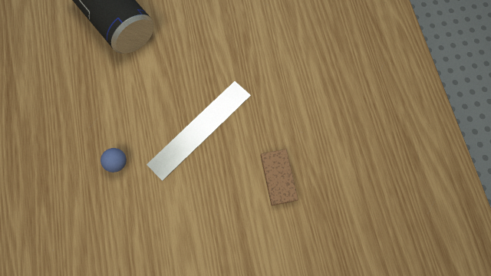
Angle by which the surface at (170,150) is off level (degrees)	0
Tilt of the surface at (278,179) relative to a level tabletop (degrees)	0
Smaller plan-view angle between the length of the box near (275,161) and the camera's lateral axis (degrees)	79
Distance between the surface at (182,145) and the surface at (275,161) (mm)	123
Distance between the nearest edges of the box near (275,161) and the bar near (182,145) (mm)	68
